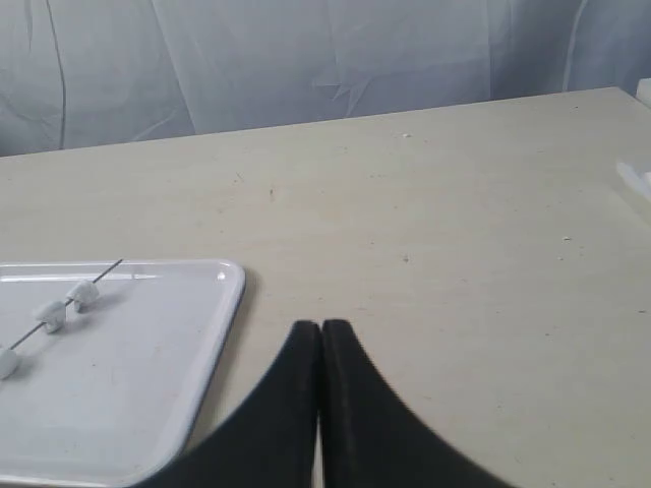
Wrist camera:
The tray seen at x=154, y=386 — how much sideways and how much up or down to line up? Use centimeters. Roughly is fine. Return JSON. Positive means right and up. -> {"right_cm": -11, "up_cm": -15}
how much to nudge the hand left or right for the skewer seen at x=107, y=270
Use centimeters. Roughly is fine. Return JSON. Use signs: + is right. -> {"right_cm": -19}
depth of the tray seen at x=154, y=386
Use centimeters. Roughly is fine. Return JSON. -> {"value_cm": 34}
